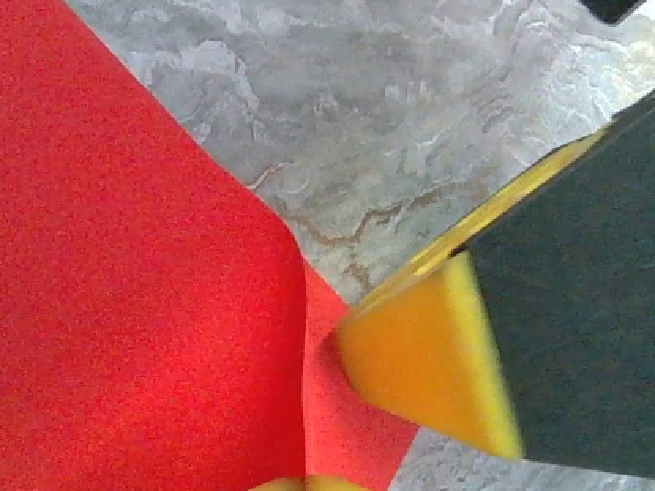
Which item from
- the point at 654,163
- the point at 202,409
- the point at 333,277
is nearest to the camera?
the point at 654,163

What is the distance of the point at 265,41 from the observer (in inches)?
5.40

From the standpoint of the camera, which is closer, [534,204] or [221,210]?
[534,204]

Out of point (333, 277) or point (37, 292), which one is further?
point (333, 277)

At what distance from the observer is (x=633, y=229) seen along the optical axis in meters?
0.093

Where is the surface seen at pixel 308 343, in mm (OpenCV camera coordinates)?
(-4, 21, 135)

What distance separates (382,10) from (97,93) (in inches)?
3.16

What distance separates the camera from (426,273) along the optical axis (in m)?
0.107

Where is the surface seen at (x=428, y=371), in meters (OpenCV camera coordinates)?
(0.017, 0.022, 0.108)

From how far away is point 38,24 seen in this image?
10.7cm

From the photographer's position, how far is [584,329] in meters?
0.096

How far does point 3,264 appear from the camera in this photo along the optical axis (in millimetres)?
98

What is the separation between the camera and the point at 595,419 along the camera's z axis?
0.097 m

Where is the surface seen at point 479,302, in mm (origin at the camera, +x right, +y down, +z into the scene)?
(24, 9, 99)

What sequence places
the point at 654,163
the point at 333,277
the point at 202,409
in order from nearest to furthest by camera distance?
the point at 654,163
the point at 202,409
the point at 333,277

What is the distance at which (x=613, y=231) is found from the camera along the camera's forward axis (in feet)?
0.309

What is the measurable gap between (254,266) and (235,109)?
3.3 cm

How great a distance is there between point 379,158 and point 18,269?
8.8cm

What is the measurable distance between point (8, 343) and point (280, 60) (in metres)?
0.081

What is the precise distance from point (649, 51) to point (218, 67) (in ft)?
0.637

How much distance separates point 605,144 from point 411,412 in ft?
0.183

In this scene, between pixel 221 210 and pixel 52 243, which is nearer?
pixel 52 243

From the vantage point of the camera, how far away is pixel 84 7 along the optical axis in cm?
11.3
